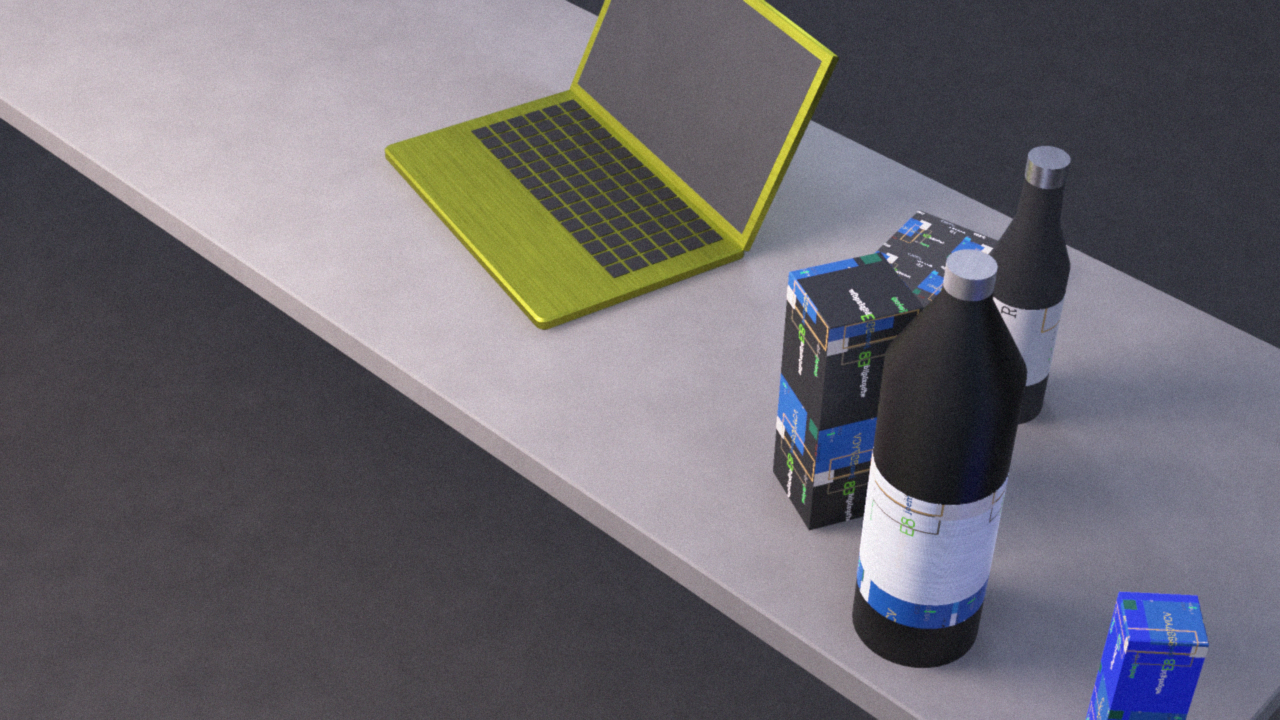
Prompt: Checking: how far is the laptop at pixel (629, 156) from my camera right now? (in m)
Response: about 1.72 metres

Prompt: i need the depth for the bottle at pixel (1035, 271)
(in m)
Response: about 1.37 metres

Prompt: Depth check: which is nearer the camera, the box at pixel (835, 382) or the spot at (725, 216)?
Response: the box at pixel (835, 382)

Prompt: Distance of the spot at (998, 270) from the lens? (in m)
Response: about 1.38 metres

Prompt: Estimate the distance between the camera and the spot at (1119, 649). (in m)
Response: about 1.09 metres

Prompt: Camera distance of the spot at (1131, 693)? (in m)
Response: about 1.10 metres

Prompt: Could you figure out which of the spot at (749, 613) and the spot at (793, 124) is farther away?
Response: the spot at (793, 124)

